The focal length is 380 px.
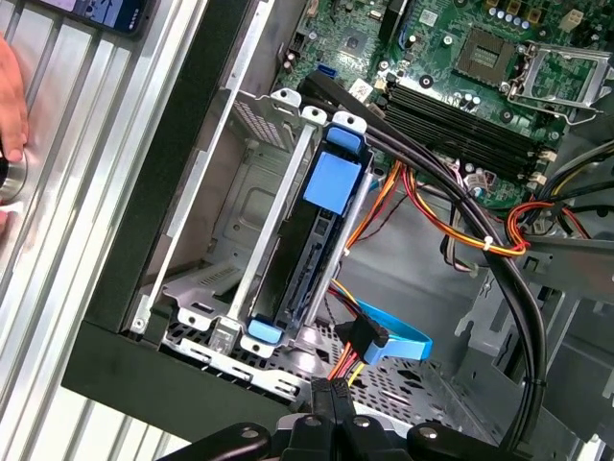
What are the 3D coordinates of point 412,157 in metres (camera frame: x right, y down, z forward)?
(0.073, -0.054, 0.264)

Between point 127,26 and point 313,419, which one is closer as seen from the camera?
point 313,419

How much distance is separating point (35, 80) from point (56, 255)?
16.8 cm

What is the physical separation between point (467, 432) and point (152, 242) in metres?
0.209

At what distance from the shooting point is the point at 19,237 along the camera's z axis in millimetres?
361

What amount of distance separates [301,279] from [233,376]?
0.058m

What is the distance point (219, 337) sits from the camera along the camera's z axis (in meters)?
0.202

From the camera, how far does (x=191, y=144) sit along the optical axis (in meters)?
0.178

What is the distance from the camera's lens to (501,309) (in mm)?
287

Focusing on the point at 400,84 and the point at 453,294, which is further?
the point at 453,294

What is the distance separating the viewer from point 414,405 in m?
0.238

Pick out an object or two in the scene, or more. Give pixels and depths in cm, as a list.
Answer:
- disk (315, 252): 19.8 cm

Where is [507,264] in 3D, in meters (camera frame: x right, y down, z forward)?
(0.130, 0.019, 0.246)

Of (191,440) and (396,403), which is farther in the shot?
(396,403)

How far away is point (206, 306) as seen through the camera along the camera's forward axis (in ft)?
0.703

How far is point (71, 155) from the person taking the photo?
35.7cm

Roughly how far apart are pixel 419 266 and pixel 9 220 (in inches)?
15.45

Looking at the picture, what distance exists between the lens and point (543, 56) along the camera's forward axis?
31.6cm
